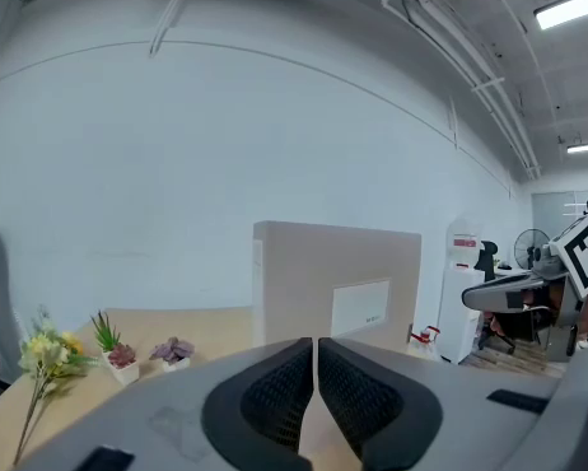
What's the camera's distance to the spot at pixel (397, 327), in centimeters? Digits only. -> 23.3
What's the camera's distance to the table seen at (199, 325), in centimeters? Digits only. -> 59.1
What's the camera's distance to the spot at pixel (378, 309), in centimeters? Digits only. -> 21.3
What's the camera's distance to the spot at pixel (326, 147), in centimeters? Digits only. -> 100.3
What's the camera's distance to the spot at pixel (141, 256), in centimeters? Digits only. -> 70.7
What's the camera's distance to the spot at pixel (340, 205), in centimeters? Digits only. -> 102.8
